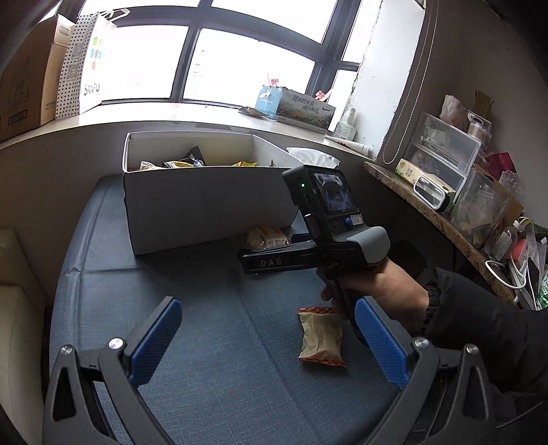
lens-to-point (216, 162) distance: 43.9 cm
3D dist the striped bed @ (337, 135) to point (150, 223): no striped bed in this image
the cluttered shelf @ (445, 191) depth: 51.9 cm
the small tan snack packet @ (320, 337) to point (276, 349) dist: 5.1 cm
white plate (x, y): no white plate in this image
